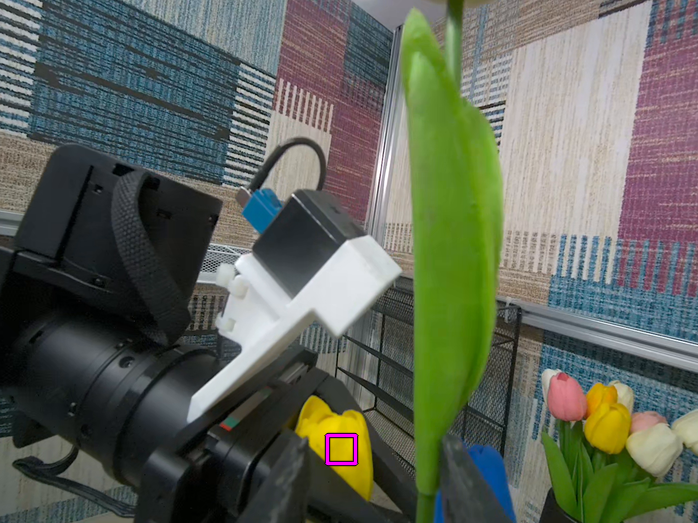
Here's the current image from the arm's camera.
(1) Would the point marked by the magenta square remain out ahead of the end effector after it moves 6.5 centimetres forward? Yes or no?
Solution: No.
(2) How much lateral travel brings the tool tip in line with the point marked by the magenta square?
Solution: Left by 1.2 centimetres.
